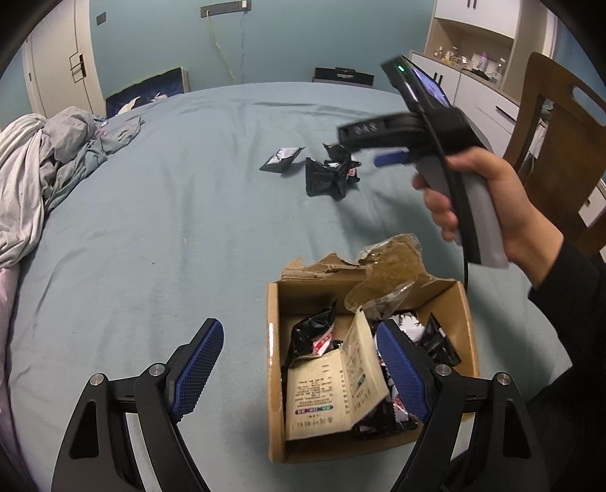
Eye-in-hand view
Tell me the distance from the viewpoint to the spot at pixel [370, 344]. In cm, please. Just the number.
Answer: 14.5
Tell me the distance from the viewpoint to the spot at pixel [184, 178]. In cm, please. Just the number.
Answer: 33.9
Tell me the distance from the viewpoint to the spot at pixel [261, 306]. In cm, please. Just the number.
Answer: 23.4
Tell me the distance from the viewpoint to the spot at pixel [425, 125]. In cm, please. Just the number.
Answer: 14.4
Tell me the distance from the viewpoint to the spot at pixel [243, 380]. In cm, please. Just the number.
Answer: 19.1
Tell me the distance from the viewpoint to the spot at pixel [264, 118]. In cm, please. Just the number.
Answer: 47.5
